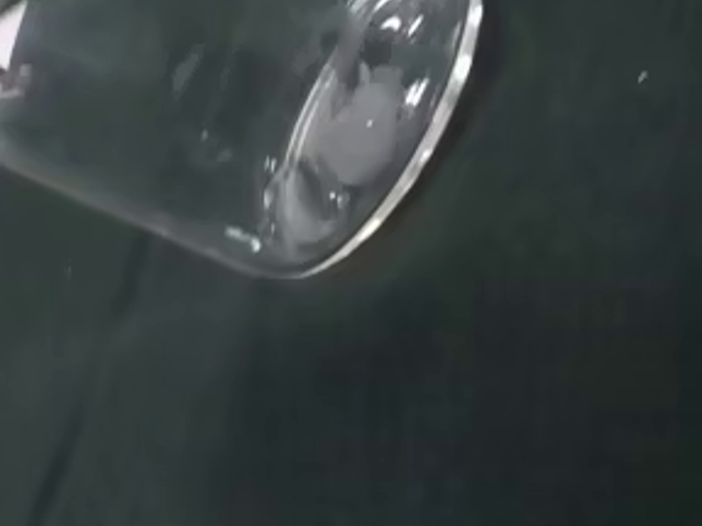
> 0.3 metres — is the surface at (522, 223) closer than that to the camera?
Yes
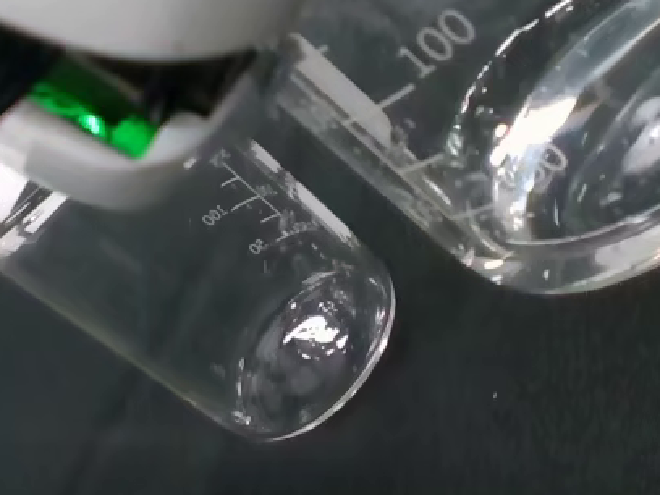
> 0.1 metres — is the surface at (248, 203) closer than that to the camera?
No
